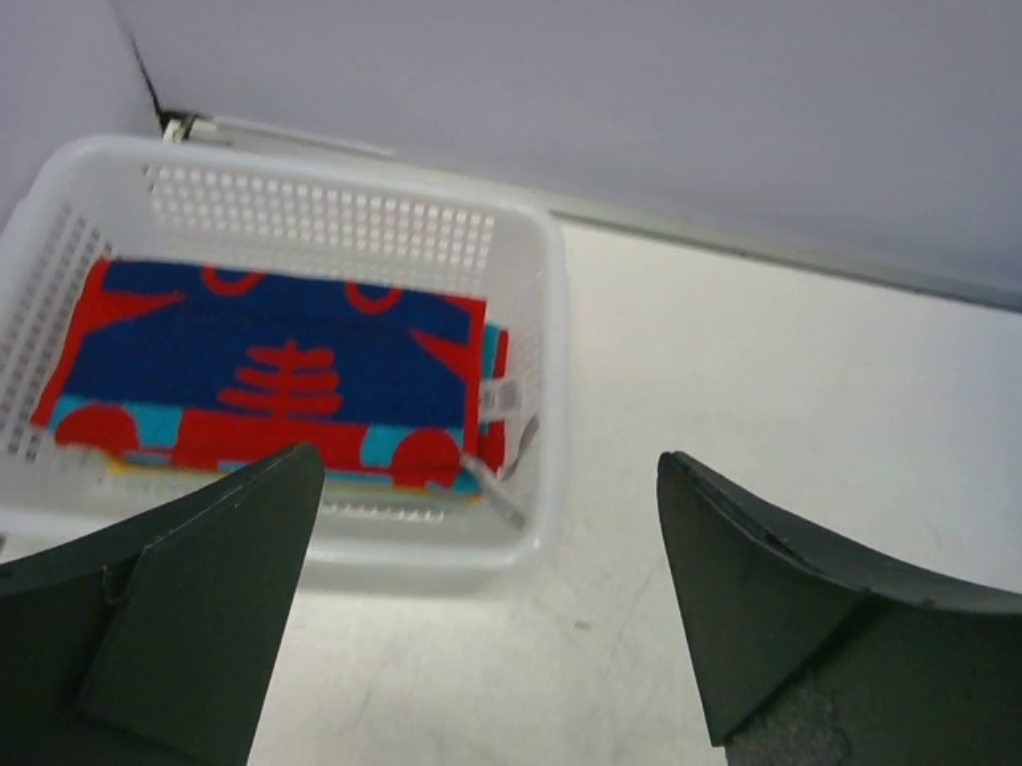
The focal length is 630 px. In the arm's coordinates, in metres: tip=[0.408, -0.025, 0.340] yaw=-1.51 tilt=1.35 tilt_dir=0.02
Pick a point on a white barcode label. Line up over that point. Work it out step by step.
White barcode label: pixel (499, 394)
Where the gripper would land: (416, 614)
Offset right in the picture ≈ 0.043 m
Offset up in the picture ≈ 0.140 m
Picture right, in the arm's axes = (cos(yaw), sin(yaw)) = (cos(-1.51), sin(-1.51)) = (0.061, -0.998)
Picture up, in the arm's axes = (-sin(yaw), cos(yaw)) = (0.998, 0.061)
Move = offset right × picture right + offset up × picture up = 0.043 × (0.061, -0.998) + 0.140 × (0.998, 0.061) = (0.142, -0.034) m
Target = tip + move = (0.408, -0.025) + (0.142, -0.034) = (0.550, -0.059) m
Length of the move = √(0.142² + (-0.034)²) = 0.146 m
Lined up before the move (within 0.02 m)? 0.146 ≥ 0.02, so no
